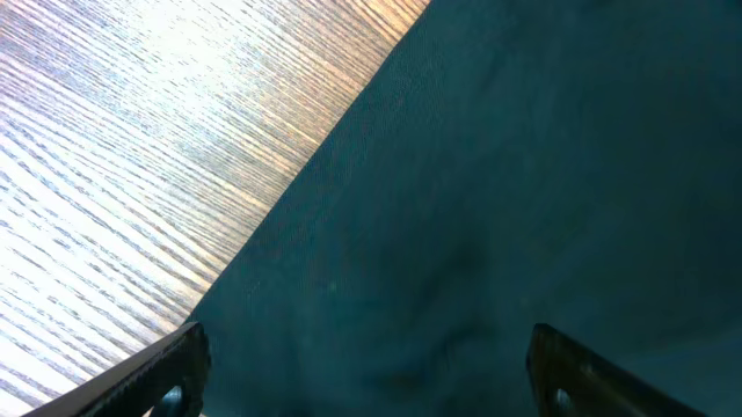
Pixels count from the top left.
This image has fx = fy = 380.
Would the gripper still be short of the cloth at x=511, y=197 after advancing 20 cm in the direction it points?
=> No
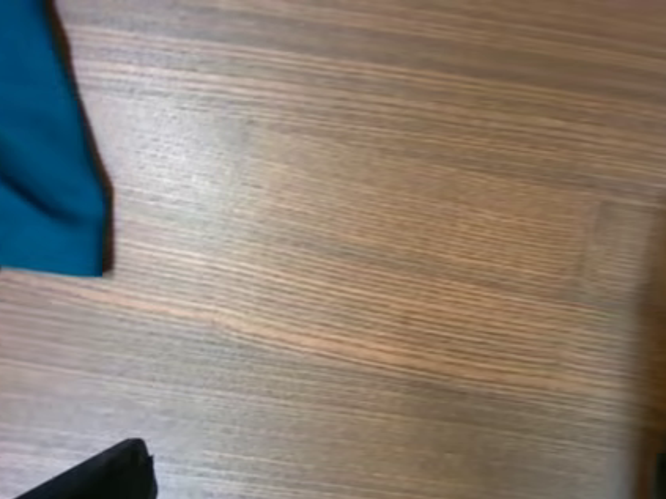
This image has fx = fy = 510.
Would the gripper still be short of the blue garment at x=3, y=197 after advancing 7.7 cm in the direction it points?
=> Yes
